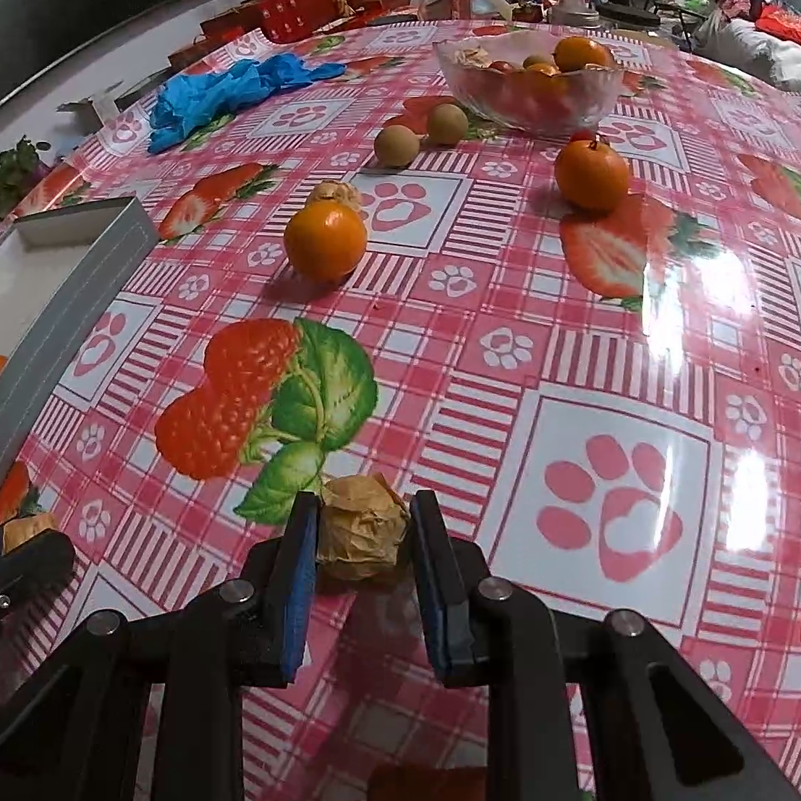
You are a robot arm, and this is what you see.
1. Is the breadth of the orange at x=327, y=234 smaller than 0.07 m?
Yes.
